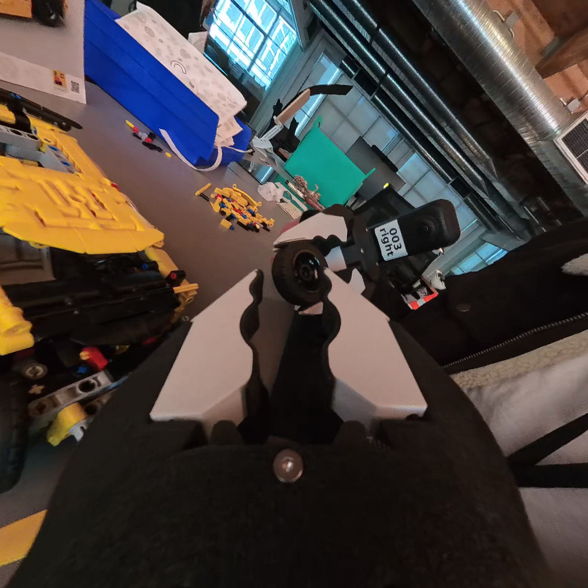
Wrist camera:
Looking at this photo, what's the depth of point (495, 88)?
A. 26.9 m
B. 12.6 m
C. 5.9 m
D. 2.8 m
D.
Is point (395, 77) less than 10 m away from where the picture was taken?
A. Yes
B. No
A.
Point (222, 56) farther than point (576, 486) by?
A. 4.8 m
B. 3.2 m
C. 7.2 m
D. 2.1 m
A.
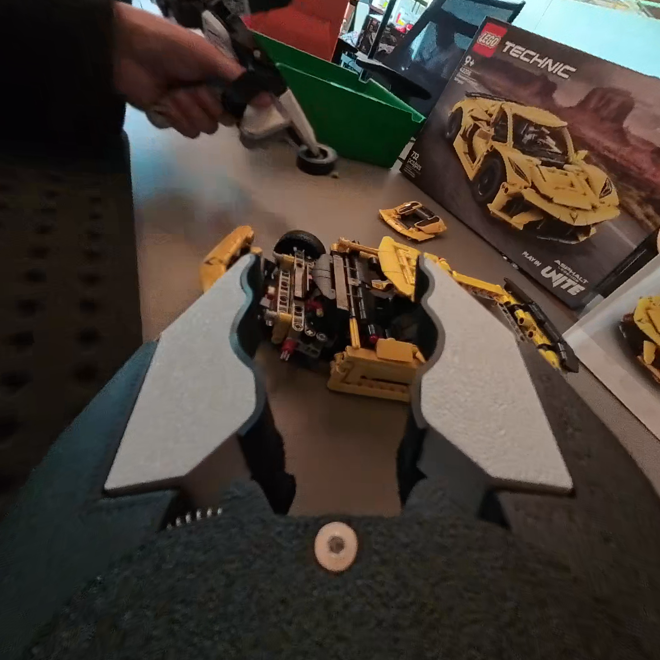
Looking at this photo, what's the depth of point (299, 399)? Answer in metres. Round it.
0.2 m
Is point (649, 43) less than 6 m away from where the picture was taken?
A. No
B. Yes
B.
